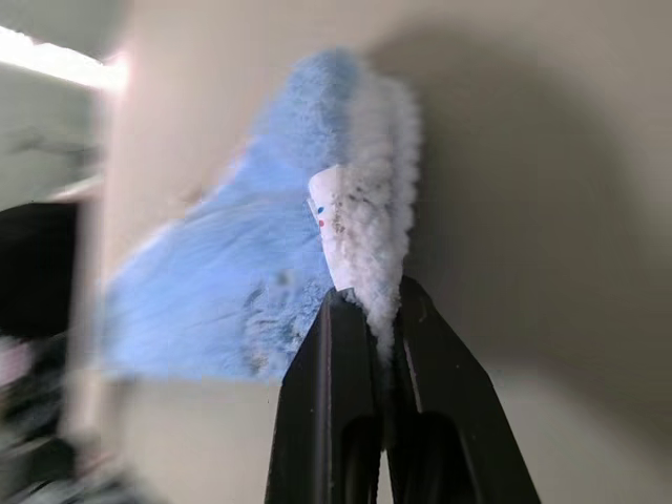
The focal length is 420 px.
proximity winner the surface at column 337, row 337 vs the surface at column 264, row 151 = surface at column 337, row 337
camera range to the surface at column 655, row 246 (centimeters) = 7
the surface at column 398, row 133 depth value (centimeters) = 10
depth of the surface at column 382, row 337 (centimeters) = 7
estimated 3D distance, the surface at column 410, row 480 to the surface at column 264, row 151 (centimeters) = 10
